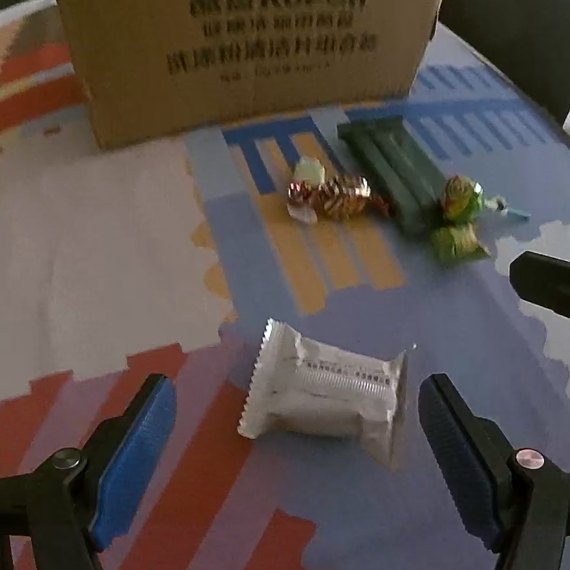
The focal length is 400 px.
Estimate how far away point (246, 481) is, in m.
0.14
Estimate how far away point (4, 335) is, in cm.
16.0
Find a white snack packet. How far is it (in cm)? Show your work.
Position in the image: (310, 386)
Opposite edges: (252, 377), (403, 412)
Apparent size = √((403 - 252)² + (412 - 377)²) = 155 px
Real size ≈ 5.9 cm
Depth = focal length × real size / apparent size = 400 × 5.9 / 155 = 15.2 cm
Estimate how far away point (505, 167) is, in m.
0.25
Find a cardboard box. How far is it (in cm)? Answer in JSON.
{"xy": [209, 4], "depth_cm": 16.8}
